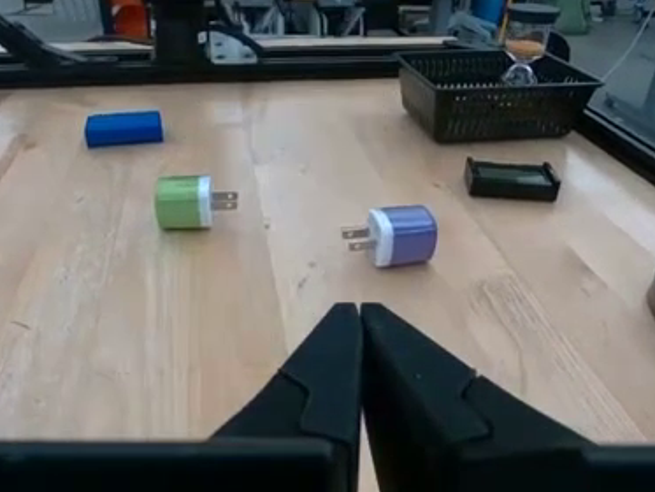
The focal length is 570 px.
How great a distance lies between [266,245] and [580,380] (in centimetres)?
18.8

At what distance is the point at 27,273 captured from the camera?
12.55 inches

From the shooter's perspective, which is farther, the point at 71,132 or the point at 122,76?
the point at 122,76

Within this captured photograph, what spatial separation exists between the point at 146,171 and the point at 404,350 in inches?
15.21

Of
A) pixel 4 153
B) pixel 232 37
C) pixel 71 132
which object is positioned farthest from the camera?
pixel 232 37

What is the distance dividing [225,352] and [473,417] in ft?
0.73

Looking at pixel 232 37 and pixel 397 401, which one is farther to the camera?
pixel 232 37

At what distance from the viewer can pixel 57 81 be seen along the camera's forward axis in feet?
1.91

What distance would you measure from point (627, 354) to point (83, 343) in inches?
10.54

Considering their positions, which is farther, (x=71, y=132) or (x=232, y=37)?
(x=232, y=37)

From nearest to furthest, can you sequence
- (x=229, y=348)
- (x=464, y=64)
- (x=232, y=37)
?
(x=229, y=348), (x=464, y=64), (x=232, y=37)

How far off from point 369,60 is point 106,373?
0.50m

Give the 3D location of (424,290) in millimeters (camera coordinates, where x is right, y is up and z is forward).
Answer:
(54, -25, 324)

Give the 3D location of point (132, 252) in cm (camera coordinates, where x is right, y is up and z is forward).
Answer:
(-11.8, -0.4, 34.1)

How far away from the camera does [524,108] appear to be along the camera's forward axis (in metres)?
0.48

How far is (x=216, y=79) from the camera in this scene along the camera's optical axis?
617mm

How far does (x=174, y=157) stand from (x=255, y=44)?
24.4 centimetres

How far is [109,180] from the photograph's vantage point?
16.46 inches

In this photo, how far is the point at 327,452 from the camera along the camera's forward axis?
0.04 m

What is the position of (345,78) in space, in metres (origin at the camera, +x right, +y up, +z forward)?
(0.019, 0.191, 0.643)

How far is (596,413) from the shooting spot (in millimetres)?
256

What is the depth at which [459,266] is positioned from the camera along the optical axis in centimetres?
34.5

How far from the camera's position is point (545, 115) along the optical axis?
48.9 centimetres
